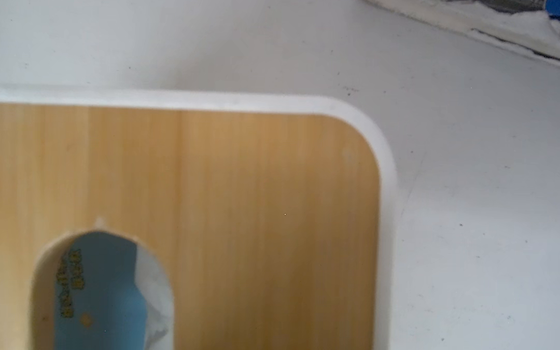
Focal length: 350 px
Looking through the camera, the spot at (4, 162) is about 73 mm away.
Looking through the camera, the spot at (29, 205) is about 73 mm away.
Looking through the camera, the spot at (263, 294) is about 71 mm away.
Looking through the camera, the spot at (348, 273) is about 71 mm away.
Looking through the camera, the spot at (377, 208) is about 72 mm away.
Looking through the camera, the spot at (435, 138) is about 188 mm away.
